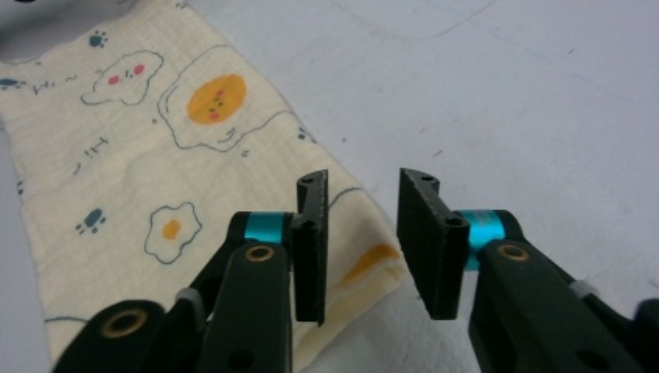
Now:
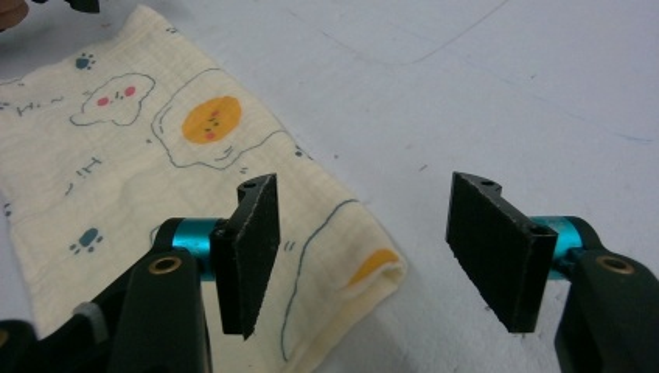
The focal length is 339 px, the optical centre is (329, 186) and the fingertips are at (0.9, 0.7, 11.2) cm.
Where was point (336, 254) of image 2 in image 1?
[334, 246]
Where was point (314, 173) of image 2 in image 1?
[317, 157]
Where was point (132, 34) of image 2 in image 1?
[144, 11]
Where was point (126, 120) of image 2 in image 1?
[134, 99]
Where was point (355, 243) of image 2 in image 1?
[353, 236]
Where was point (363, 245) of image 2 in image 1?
[360, 239]
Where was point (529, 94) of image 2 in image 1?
[564, 71]
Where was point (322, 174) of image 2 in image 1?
[325, 159]
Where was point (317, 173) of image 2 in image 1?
[320, 157]
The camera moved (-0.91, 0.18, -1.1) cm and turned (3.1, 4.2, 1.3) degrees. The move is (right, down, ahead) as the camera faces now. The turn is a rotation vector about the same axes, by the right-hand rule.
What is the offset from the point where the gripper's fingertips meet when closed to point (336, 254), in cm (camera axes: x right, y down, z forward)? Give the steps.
Match in image 1: (334, 246)
Lens distortion: small
With the camera's turn undone = (334, 246) rotated by (-3.1, -4.2, -1.3) degrees = (311, 265)
Disparity in x = 311 - 336 = -25 px
Pixels from centre = 311 - 329 = -18 px
Depth = (focal length * move right - pixels from centre * move ahead) / disparity = (339 * (-0.91) - (-18) * (-1.1)) / (-25) = (-308.49 - 19.8) / (-25) = -328.29 / (-25) = 13.1 cm
Right of the camera = (x - centre x) * depth / focal length = (336 - 329) * 13.1 / 339 = 0.3 cm
Down from the camera = (y - centre y) * depth / focal length = (254 - 186) * 13.1 / 339 = 2.6 cm
Offset = (right, down, depth) - fingertips = (0.3, 2.6, 13.1) - (0.9, 0.7, 11.2) = (-0.6, 1.9, 1.9) cm
Between the fingers? no
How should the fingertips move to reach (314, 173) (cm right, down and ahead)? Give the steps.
Match in image 1: (317, 157)
Lens distortion: small
With the camera's turn undone = (317, 157) rotated by (-3.1, -4.2, -1.3) degrees = (292, 176)
Disparity in x = 292 - 314 = -22 px
Pixels from centre = 292 - 329 = -37 px
Depth = (focal length * move right - pixels from centre * move ahead) / disparity = (339 * (-0.91) - (-37) * (-1.1)) / (-22) = (-308.49 - 40.7) / (-22) = -349.19 / (-22) = 15.9 cm
Right of the camera = (x - centre x) * depth / focal length = (314 - 329) * 15.9 / 339 = -0.7 cm
Down from the camera = (y - centre y) * depth / focal length = (173 - 186) * 15.9 / 339 = -0.6 cm
Offset = (right, down, depth) - fingertips = (-0.7, -0.6, 15.9) - (0.9, 0.7, 11.2) = (-1.6, -1.3, 4.7) cm
Between the fingers? no
